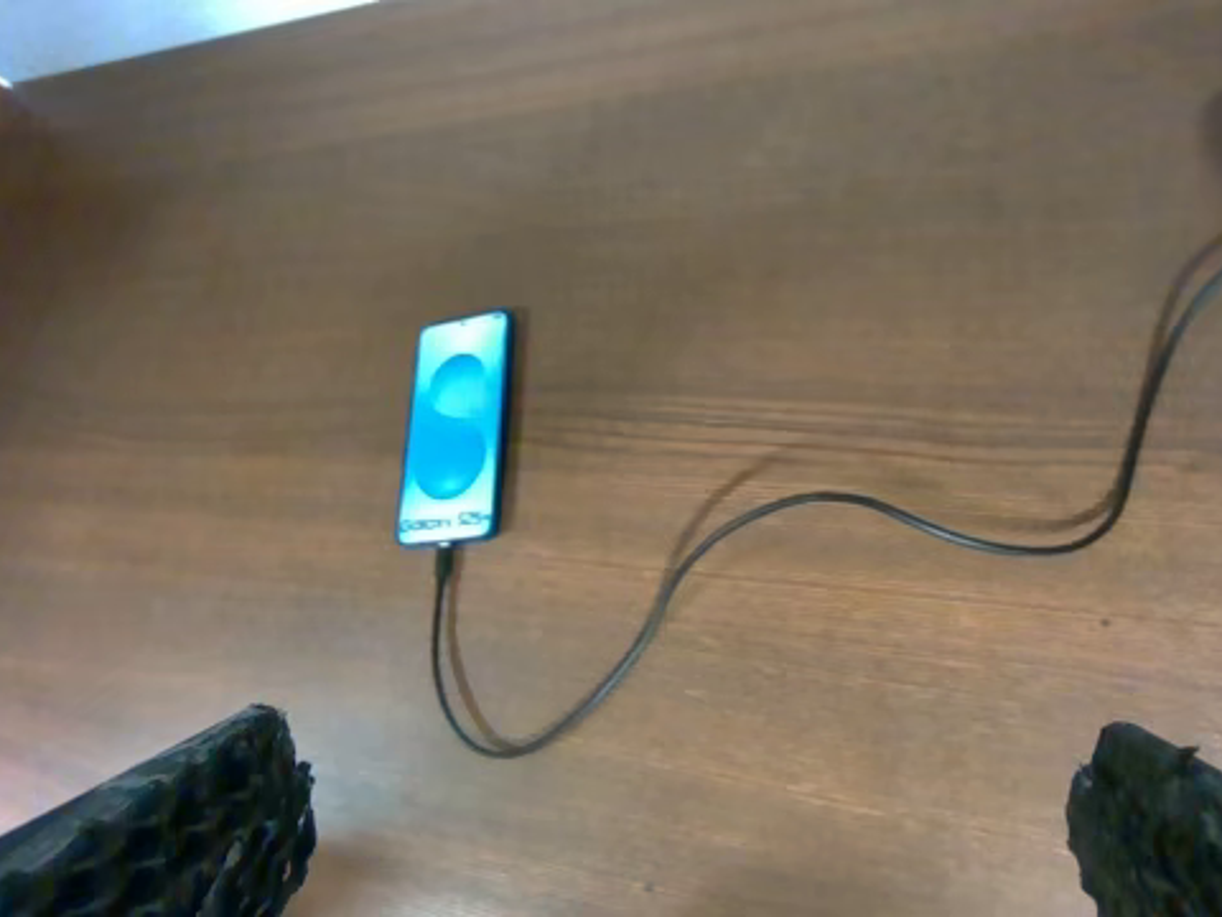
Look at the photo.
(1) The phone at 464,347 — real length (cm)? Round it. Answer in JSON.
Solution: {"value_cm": 15}
